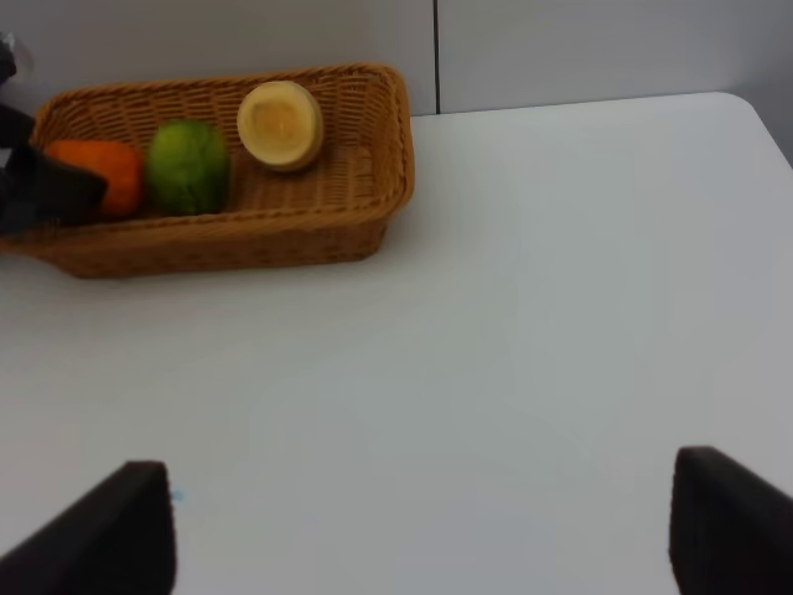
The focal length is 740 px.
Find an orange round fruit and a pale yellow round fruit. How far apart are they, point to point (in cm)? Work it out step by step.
Orange round fruit: at (103, 171), depth ≈ 52.1 cm
Pale yellow round fruit: at (281, 124), depth ≈ 57.0 cm
Difference in the image plane ≈ 12.4 cm
Depth difference = 57.0 - 52.1 = 4.9 cm
Distance = √(difference in the image plane² + depth difference²) = √(12.4² + 4.9²) = 13.3 cm
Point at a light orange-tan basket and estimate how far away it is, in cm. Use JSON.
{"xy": [373, 186], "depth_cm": 58.9}
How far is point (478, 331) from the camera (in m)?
0.494
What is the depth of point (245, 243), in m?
0.510
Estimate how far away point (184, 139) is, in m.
0.536
